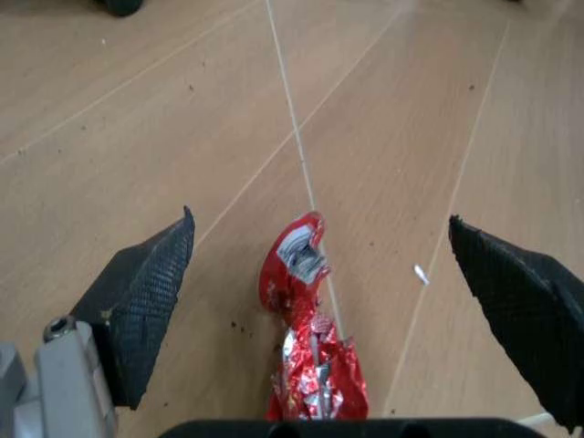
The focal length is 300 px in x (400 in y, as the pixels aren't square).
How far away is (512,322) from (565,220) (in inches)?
11.82

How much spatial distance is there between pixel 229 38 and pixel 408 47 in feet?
0.801

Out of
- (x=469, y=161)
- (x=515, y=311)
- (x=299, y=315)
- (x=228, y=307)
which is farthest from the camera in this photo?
(x=469, y=161)

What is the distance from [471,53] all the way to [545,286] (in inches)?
17.83

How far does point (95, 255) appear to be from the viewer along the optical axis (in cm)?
20.1

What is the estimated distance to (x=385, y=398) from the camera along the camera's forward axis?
7.46 inches

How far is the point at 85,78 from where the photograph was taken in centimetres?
27.8

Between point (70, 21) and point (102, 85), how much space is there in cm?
9.6

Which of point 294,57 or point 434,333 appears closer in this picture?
point 434,333

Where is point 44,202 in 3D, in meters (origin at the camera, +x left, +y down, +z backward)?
(0.182, -0.011, -0.213)

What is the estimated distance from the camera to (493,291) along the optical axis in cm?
9.4

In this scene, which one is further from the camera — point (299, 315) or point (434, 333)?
point (434, 333)

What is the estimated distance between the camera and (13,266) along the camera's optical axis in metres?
0.189

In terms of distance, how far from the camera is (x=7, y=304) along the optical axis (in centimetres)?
17.8

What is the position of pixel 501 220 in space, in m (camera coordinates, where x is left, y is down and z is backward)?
(-0.205, -0.001, -0.281)

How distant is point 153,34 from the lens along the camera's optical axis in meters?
0.327

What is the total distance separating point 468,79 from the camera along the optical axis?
1.290 feet

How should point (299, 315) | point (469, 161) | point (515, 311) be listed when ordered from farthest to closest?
point (469, 161)
point (299, 315)
point (515, 311)

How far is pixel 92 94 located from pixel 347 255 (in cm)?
25.7

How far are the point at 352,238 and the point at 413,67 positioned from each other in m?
0.242

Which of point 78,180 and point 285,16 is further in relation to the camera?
point 285,16

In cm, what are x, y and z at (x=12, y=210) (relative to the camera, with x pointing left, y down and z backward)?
(19.9, -0.6, -20.6)

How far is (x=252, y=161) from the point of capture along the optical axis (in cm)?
26.3
